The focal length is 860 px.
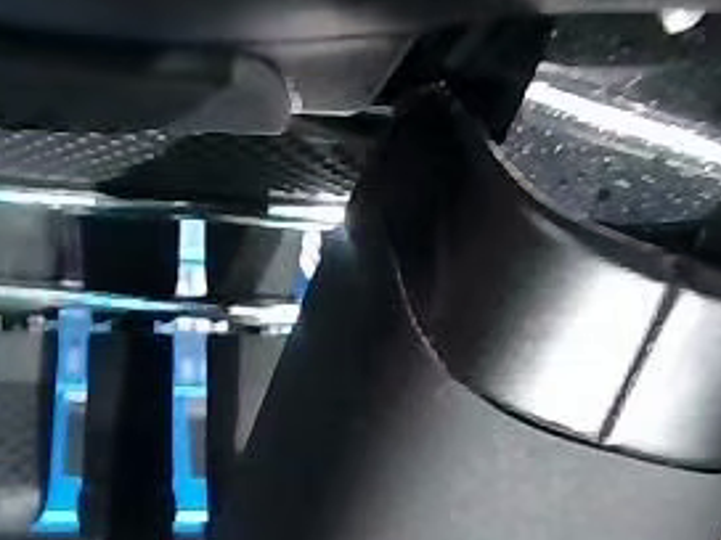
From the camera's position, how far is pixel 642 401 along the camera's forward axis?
69mm

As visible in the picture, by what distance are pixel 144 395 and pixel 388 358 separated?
0.350ft

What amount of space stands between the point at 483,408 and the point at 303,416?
0.056 ft

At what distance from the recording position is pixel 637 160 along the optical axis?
7.4 centimetres

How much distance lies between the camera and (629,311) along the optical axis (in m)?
0.067

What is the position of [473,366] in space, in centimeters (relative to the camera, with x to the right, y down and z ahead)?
(0.8, 0.8, 6.9)

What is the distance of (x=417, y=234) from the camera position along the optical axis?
2.84 inches

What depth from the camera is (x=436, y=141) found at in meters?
0.074

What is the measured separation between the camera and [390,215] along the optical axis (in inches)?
2.93

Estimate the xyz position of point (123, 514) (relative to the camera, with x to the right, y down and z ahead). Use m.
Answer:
(-0.047, 0.048, 0.160)

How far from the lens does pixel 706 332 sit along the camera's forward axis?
69 mm

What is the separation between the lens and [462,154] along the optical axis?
0.071 m

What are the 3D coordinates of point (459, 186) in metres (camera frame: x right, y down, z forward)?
(0.007, -0.006, 0.071)

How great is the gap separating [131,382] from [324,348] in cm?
9.9

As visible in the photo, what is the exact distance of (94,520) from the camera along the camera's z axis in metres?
0.160
